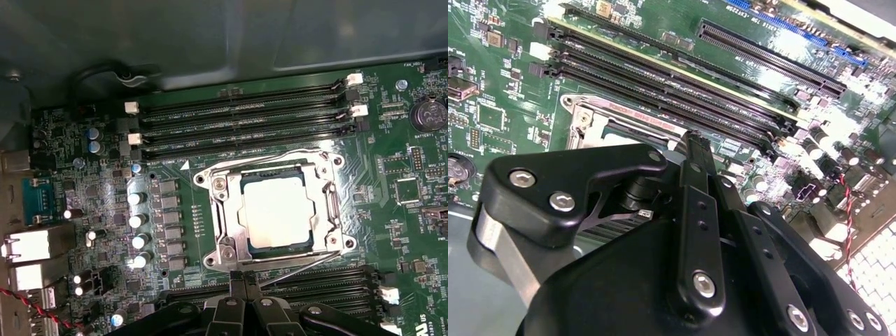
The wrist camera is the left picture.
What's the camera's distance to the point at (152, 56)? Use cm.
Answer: Roughly 15.0cm
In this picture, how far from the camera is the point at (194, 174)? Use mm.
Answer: Roughly 188mm
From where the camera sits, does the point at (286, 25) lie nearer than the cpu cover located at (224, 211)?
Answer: Yes
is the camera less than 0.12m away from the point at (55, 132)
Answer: No
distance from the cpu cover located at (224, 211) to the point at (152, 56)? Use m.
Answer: Roughly 0.102m
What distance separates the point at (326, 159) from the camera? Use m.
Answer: Roughly 0.185m
